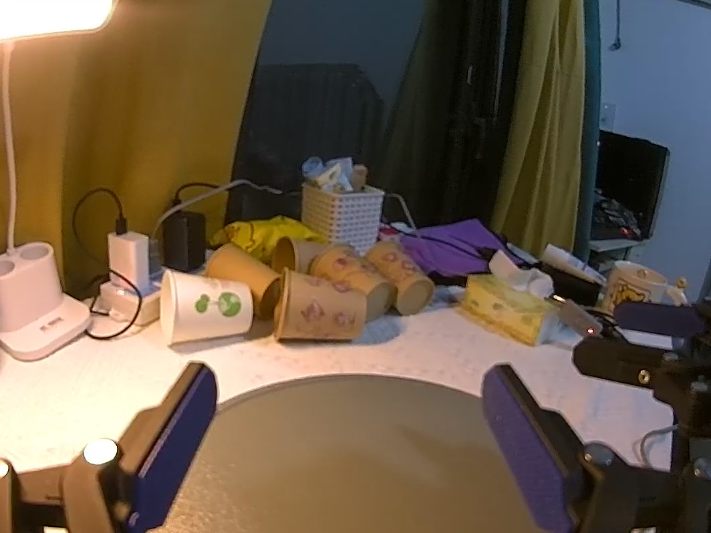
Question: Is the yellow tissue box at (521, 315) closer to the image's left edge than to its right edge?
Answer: no

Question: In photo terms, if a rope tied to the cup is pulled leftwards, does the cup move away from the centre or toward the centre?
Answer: away from the centre

